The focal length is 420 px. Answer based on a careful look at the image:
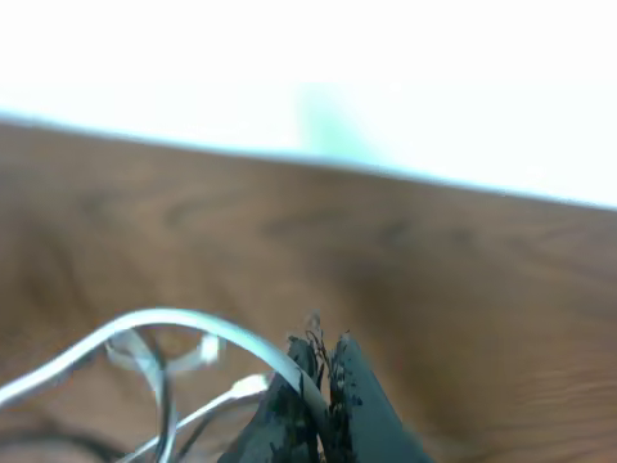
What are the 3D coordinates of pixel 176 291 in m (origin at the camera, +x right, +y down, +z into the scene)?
(-0.133, 0.061, 0.425)

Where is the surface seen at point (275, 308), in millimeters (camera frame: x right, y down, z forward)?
(-33, 79, 431)

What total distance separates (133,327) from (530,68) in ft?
1.461

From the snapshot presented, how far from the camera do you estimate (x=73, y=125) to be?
19.56 inches

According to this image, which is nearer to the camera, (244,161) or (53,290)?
(53,290)

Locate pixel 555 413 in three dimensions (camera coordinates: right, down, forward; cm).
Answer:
(25.1, 18.5, 41.6)

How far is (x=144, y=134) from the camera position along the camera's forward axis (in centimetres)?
50.3

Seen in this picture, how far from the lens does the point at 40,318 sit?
395mm

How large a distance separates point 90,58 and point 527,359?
0.543 m

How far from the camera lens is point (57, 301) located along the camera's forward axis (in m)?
0.405

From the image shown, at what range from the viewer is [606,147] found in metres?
0.457

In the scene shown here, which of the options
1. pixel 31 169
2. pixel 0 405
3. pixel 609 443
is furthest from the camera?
pixel 31 169

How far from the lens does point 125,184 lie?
0.475 metres

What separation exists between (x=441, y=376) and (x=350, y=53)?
327 mm

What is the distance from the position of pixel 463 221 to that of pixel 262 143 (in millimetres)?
264

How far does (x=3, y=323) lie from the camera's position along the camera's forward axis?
1.277 feet

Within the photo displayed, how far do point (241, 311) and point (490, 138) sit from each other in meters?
0.331

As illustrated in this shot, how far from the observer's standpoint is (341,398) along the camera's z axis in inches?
2.69

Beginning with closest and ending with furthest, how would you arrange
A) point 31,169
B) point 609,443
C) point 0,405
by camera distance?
point 0,405, point 609,443, point 31,169

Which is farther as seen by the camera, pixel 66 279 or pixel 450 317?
pixel 450 317

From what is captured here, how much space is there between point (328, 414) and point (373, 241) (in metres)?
0.426

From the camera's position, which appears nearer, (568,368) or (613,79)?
(613,79)

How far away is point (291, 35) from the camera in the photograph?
36.9 cm
